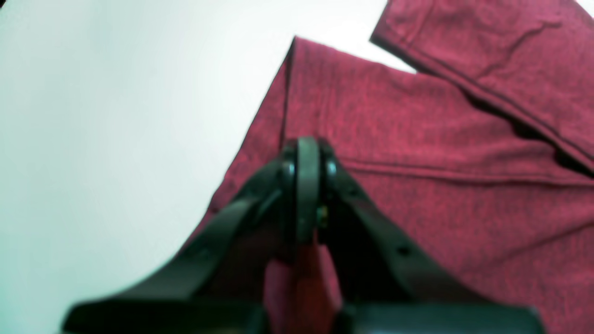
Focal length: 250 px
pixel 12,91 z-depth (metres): 0.137
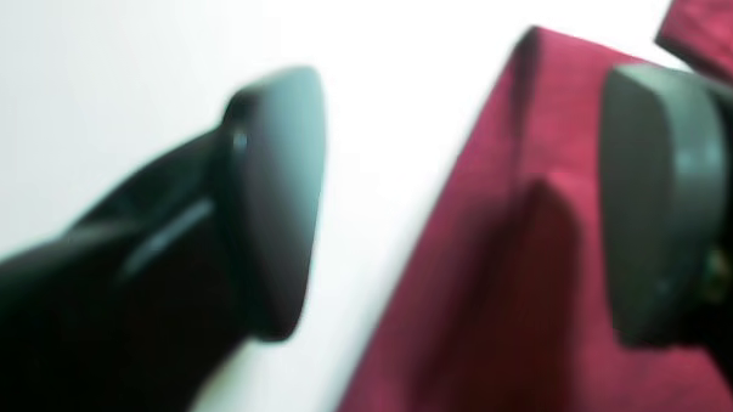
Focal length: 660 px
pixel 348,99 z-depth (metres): 0.156
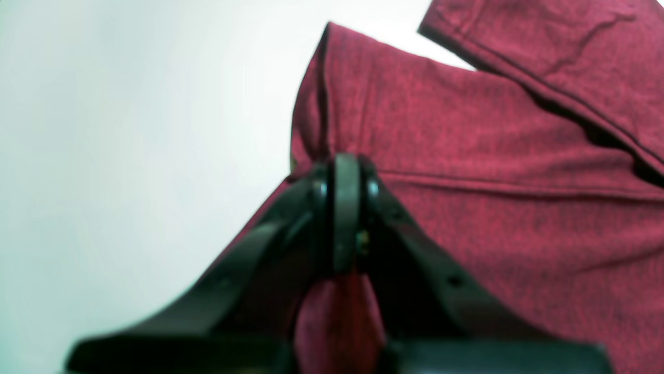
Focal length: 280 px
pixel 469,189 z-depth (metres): 0.124
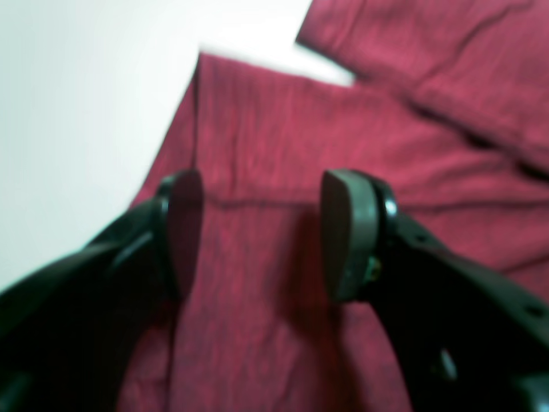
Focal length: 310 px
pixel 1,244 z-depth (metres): 0.127
